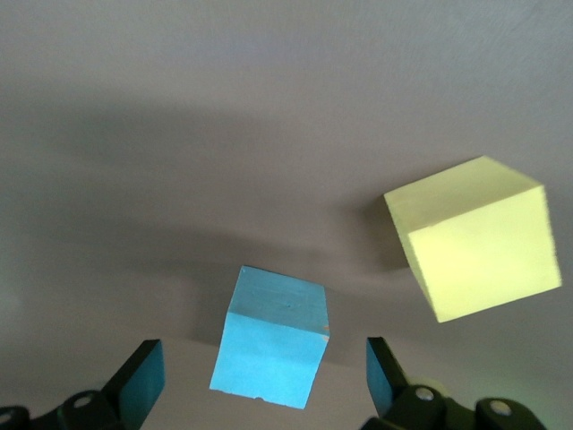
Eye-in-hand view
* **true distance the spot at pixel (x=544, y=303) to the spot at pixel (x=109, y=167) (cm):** 32
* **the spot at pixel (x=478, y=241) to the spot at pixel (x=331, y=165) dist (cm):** 9
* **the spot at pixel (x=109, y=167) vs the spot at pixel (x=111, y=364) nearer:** spot at pixel (x=109, y=167)
